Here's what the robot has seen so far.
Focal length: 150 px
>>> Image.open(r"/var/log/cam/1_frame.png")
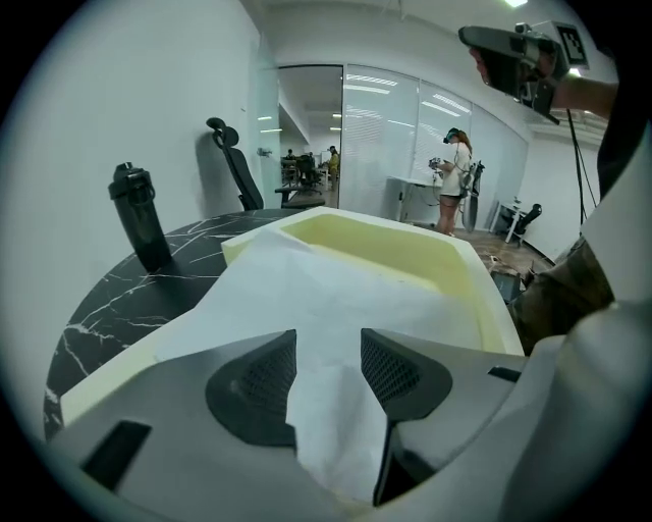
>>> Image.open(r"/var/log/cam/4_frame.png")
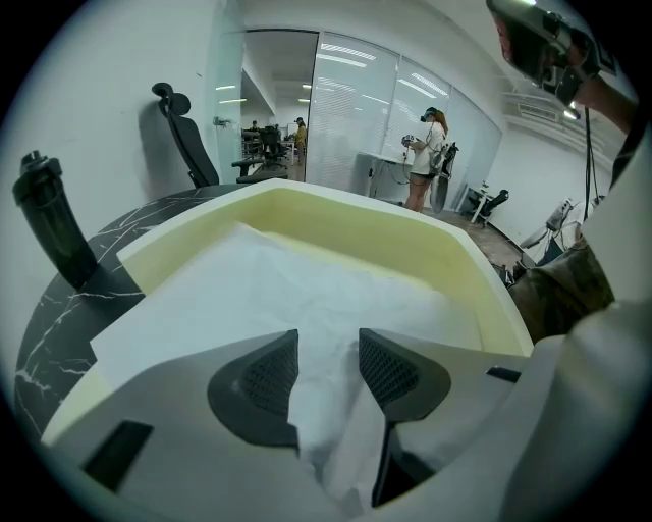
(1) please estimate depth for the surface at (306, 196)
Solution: 194 millimeters
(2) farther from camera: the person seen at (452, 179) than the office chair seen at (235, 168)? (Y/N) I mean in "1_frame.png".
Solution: Y
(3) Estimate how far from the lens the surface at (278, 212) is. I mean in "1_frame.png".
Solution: 503 millimeters
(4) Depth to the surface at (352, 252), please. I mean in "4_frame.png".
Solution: 214 millimeters
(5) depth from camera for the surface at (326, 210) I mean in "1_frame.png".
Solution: 318 millimeters
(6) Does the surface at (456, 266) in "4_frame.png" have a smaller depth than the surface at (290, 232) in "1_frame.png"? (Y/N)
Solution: Y
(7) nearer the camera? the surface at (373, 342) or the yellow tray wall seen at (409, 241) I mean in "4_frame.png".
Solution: the surface at (373, 342)
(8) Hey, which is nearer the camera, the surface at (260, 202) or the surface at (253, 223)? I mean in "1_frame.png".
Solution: the surface at (253, 223)
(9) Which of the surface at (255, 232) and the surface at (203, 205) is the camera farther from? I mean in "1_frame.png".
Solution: the surface at (203, 205)
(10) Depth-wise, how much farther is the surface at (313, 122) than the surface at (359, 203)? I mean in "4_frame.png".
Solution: 1563 millimeters
